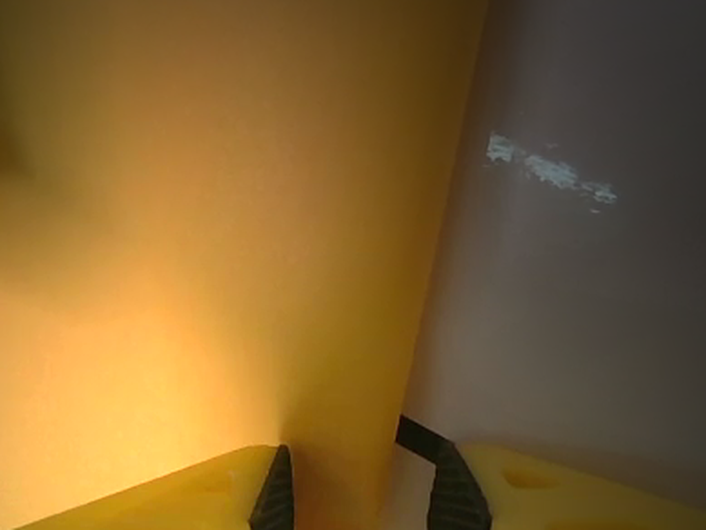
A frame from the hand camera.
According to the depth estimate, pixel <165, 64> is 10 cm from the camera.
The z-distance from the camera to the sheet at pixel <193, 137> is 10 cm.
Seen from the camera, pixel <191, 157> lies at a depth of 10 cm.
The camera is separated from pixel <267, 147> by 9 cm.
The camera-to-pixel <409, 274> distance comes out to 9 cm.
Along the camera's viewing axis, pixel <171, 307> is 11 cm out.
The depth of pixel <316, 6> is 9 cm.
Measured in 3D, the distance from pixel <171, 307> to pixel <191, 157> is 2 cm.
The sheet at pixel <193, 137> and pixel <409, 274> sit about 4 cm from each other.
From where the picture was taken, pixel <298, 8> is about 9 cm away.
